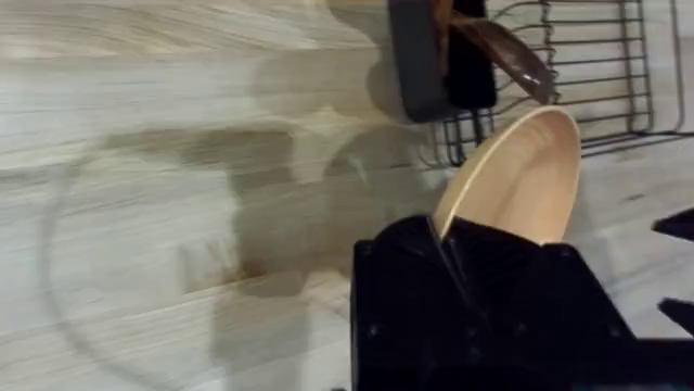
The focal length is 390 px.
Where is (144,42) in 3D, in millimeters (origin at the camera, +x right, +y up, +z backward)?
(-190, 149, -377)

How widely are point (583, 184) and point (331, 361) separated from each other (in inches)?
17.15

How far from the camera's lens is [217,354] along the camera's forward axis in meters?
0.40

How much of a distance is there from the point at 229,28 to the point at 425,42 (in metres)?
0.20

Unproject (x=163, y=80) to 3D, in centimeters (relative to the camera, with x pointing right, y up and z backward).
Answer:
(-17.5, 11.4, -38.2)

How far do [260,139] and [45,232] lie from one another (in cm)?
20.9

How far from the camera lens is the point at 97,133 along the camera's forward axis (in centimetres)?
36.2

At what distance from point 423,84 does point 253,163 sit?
7.38 inches

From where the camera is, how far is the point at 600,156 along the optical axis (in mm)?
585

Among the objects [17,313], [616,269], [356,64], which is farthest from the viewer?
[616,269]

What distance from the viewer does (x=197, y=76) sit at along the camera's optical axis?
39.3cm

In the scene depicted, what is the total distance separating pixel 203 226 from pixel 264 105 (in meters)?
0.14

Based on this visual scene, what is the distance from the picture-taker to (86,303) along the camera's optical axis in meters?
0.36

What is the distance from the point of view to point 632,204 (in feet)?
2.00

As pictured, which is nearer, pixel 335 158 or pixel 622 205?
pixel 335 158

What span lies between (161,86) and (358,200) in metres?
0.23

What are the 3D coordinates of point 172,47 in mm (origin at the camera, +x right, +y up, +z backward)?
(-167, 148, -385)

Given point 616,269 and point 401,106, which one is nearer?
point 401,106

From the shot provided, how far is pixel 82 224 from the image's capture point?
35.7cm

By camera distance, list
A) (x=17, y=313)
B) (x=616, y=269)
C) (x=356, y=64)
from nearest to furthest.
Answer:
1. (x=17, y=313)
2. (x=356, y=64)
3. (x=616, y=269)

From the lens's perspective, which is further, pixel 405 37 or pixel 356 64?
pixel 356 64

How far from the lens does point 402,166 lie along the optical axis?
18.52 inches

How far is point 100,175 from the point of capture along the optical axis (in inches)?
14.25
